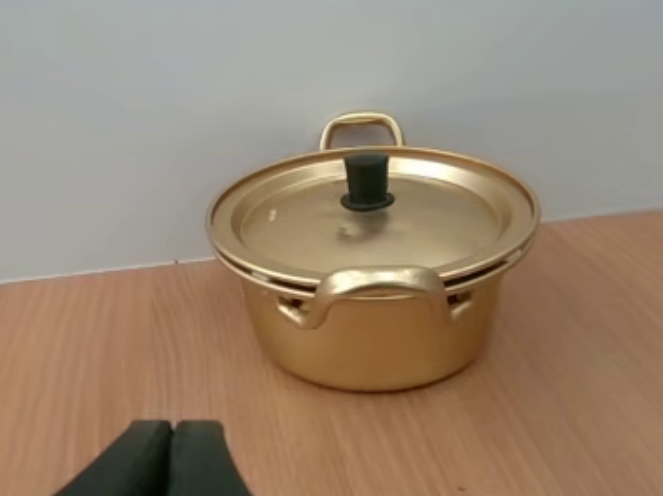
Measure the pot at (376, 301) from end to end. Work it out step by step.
Real size ≈ 15.9 cm
Endpoints: (228, 190), (491, 316)
Apparent size = sqrt((491 - 228)^2 + (316 - 190)^2) = 292 px
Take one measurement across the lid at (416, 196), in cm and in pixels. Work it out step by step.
Real size ≈ 16.8 cm
Endpoints: (215, 205), (531, 191)
Apparent size = sqrt((531 - 215)^2 + (205 - 191)^2) = 316 px
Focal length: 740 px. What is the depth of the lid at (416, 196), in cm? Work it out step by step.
Depth = focal length * real size / apparent size = 740 * 16.8 / 316 = 39.3 cm
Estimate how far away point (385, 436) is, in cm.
33.8
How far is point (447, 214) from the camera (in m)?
0.369
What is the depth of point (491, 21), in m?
0.451
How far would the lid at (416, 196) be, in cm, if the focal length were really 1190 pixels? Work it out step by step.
Depth = focal length * real size / apparent size = 1190 * 16.8 / 316 = 63.3 cm
